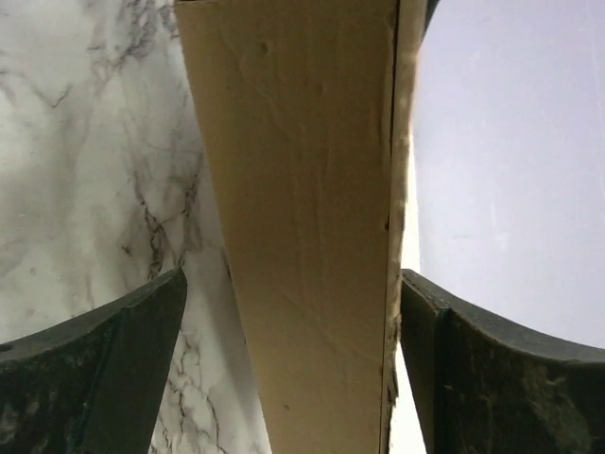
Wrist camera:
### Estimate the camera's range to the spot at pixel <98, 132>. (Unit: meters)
Its depth is about 0.206 m.

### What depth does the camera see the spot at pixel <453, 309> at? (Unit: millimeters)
97 mm or so.

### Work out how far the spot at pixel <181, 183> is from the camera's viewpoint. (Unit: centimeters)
Looks like 24.5 cm.

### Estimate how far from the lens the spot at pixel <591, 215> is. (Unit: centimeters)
That's 44.7 cm.

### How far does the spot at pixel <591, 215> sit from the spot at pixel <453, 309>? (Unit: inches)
Around 18.5 in, point to point.

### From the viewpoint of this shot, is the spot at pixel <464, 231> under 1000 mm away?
Yes

